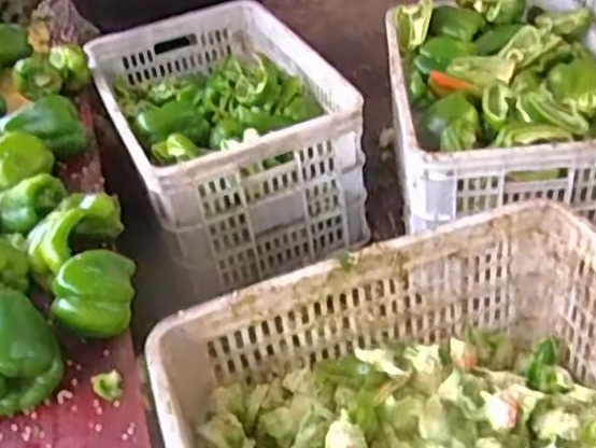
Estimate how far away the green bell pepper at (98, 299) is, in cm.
75.3
